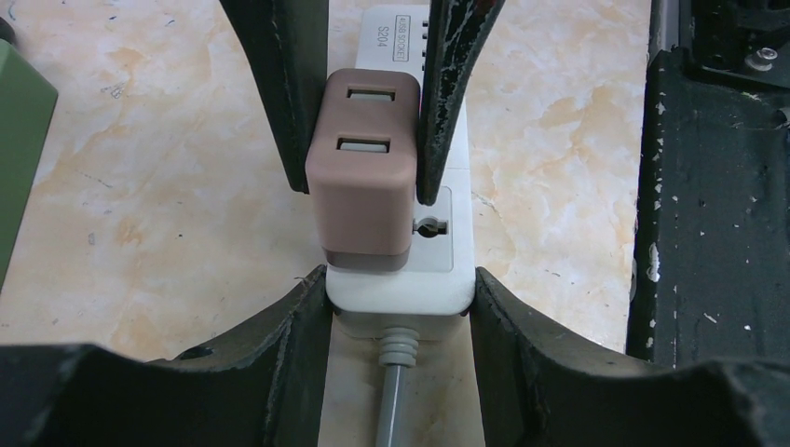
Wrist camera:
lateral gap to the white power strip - 0.5 centimeters to the right.
